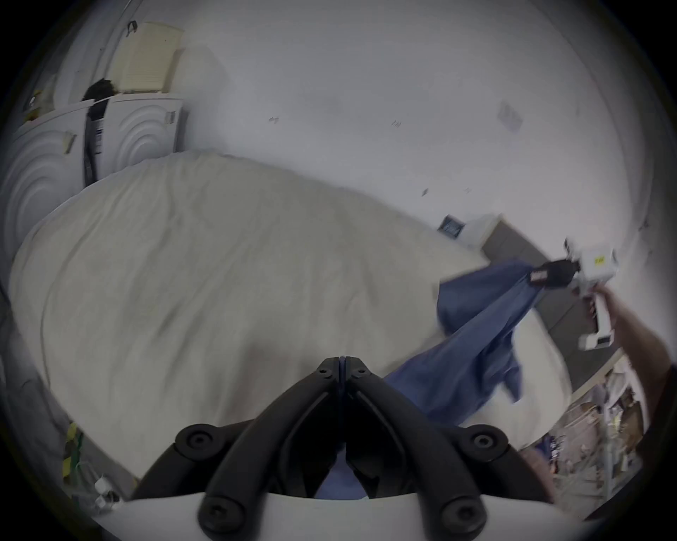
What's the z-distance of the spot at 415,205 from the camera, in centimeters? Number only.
114.9

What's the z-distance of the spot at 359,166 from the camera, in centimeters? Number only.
103.3

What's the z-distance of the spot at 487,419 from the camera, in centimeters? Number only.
25.0

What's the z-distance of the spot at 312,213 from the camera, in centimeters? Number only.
59.5

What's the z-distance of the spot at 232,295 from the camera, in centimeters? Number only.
27.5

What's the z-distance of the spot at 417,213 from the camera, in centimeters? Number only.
118.3

